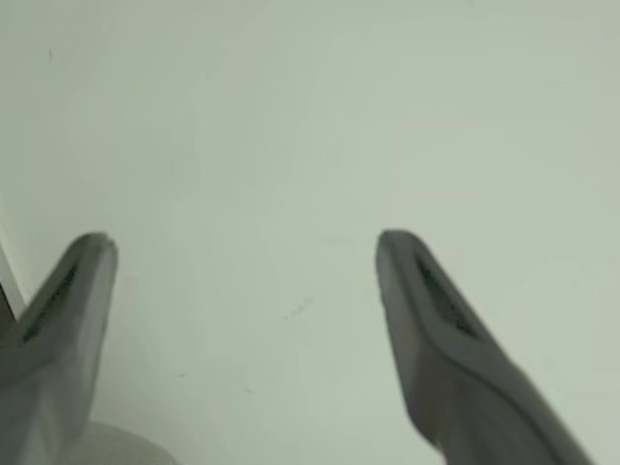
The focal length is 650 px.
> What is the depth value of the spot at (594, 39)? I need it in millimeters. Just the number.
630
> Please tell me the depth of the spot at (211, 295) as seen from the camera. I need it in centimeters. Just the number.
82.9
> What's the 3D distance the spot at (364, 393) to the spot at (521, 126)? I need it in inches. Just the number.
17.2
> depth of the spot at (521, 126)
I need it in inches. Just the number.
27.0
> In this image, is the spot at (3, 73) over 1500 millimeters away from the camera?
Nope.
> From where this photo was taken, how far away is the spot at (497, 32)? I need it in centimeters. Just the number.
62.6
